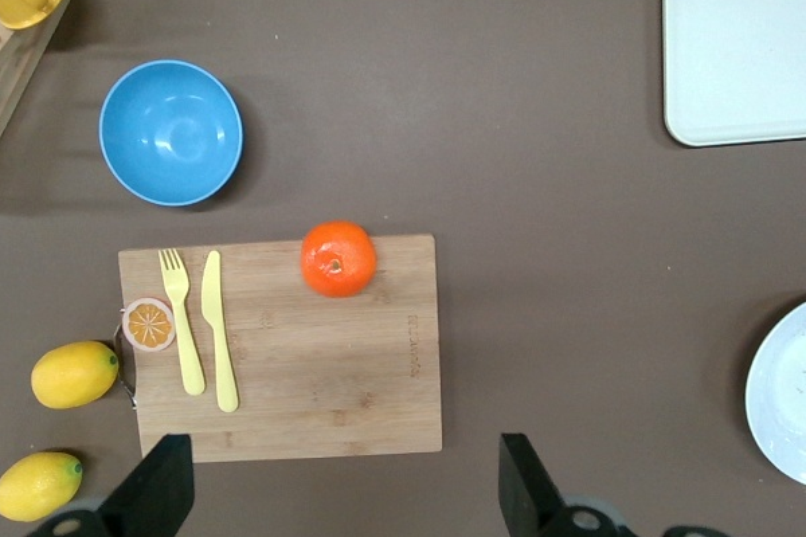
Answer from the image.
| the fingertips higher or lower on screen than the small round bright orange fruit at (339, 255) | lower |
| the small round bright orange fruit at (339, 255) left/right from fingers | 1 in left |
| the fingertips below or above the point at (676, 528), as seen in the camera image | above |
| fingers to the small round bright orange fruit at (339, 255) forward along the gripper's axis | 13 in |
